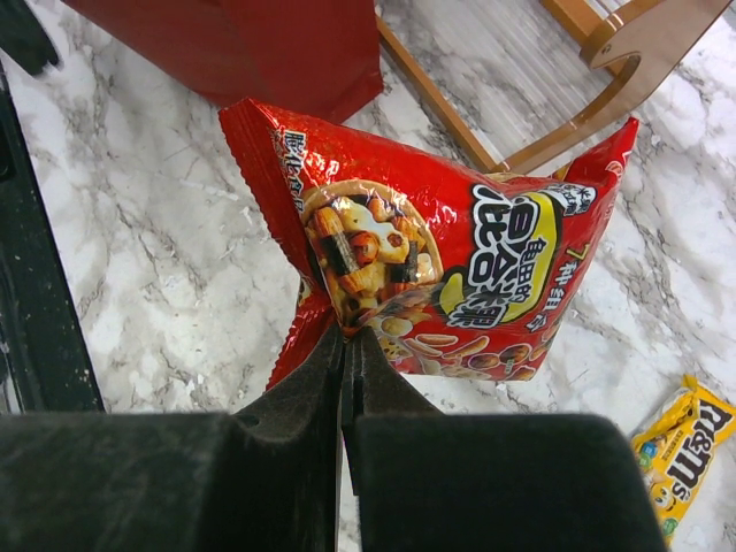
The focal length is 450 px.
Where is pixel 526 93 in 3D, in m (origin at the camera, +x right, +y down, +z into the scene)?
(0.155, -0.183, 0.446)

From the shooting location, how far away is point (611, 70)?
43.2 cm

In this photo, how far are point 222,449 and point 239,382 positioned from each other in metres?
0.372

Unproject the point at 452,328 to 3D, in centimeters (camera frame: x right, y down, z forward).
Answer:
(2.6, 1.6, 14.3)

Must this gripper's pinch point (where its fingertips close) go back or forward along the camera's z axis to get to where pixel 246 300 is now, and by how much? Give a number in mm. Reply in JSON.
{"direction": "forward", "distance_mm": 253}

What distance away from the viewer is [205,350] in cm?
39.2

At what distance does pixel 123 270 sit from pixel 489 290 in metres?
0.386

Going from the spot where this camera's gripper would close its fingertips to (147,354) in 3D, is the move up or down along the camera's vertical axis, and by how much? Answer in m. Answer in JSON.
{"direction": "down", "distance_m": 0.049}

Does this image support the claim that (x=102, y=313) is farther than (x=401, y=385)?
Yes

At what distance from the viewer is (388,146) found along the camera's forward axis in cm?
11.9

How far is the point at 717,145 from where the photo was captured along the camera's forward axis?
425 millimetres

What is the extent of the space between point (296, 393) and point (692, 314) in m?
0.415

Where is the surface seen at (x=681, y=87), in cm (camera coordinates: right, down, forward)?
(30.8, -18.8, 44.3)

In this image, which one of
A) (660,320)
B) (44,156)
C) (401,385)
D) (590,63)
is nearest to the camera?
(401,385)

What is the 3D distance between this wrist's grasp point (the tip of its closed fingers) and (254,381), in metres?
0.260

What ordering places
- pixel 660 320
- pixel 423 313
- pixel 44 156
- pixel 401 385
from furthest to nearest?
pixel 44 156 > pixel 660 320 > pixel 423 313 > pixel 401 385

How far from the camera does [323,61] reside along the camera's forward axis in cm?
37.1

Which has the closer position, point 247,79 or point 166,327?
point 247,79

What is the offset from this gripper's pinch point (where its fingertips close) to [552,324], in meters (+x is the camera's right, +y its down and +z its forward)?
(0.072, -0.002, 0.012)

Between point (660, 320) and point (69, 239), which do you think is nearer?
point (660, 320)

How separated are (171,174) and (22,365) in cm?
21.5

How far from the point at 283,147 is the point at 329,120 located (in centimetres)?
34.0

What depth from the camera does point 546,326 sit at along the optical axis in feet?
0.522

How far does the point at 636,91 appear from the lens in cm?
38.3

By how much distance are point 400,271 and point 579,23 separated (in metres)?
0.252

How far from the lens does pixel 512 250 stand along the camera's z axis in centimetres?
12.4

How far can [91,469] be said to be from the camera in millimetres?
32
